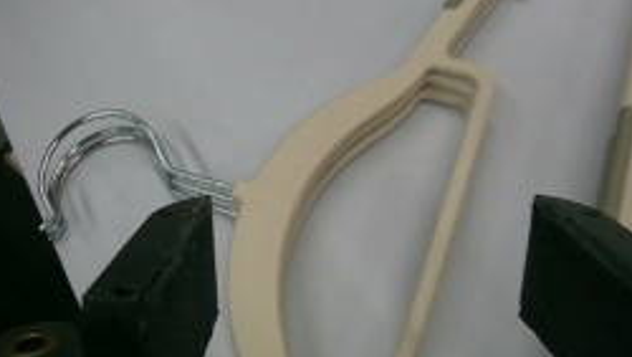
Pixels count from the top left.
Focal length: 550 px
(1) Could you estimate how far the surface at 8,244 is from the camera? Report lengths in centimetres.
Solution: The surface at 8,244 sits about 30.2 cm away.
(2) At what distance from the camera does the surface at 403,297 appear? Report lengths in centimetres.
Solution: Approximately 18.5 cm.
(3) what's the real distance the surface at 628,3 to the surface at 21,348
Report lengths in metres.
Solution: Looks like 0.256 m.
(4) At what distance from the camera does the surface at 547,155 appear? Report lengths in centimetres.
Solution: Roughly 20.4 cm from the viewpoint.
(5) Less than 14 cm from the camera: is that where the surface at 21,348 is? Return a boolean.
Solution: true
